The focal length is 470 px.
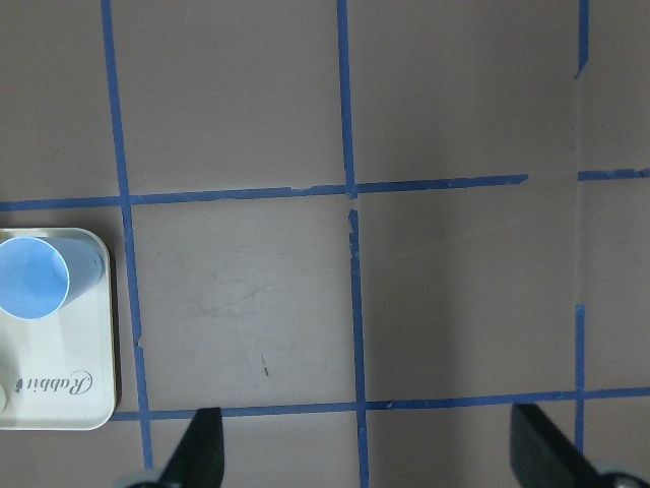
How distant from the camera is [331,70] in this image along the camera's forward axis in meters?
0.483

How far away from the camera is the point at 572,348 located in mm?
513

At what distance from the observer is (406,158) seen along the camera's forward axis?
0.492 meters

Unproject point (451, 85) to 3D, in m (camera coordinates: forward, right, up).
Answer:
(0.484, 0.126, 0.162)

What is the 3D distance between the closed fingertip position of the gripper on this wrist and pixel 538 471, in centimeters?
5.6

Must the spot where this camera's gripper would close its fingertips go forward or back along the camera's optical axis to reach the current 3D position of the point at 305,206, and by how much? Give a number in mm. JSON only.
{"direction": "forward", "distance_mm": 338}

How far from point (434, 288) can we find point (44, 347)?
1.418 ft

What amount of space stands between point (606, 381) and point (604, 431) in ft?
0.192

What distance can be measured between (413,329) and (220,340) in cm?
21.2

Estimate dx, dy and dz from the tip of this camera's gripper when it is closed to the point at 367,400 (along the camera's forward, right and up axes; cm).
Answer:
(36.1, 3.0, -11.5)

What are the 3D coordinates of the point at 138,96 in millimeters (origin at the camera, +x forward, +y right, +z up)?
(487, -198, 153)

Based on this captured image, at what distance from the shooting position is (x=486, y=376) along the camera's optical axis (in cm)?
51.8

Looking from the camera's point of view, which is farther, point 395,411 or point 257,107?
point 395,411

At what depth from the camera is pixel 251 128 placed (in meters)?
0.490

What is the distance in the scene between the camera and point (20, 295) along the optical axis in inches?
17.75

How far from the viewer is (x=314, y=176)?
0.495 metres

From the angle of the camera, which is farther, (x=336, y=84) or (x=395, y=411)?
(x=395, y=411)

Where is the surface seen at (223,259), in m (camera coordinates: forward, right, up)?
(0.506, -0.114, -0.018)

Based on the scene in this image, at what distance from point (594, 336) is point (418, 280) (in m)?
0.203

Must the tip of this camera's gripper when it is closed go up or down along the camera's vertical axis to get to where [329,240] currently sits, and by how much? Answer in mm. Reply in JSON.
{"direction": "up", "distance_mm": 62}

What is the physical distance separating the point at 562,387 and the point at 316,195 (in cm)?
34.4

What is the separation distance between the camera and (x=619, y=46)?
47.7 cm

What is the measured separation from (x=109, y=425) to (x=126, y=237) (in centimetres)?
21.5

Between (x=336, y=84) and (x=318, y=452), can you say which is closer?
(x=336, y=84)

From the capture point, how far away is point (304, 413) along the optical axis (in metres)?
0.524
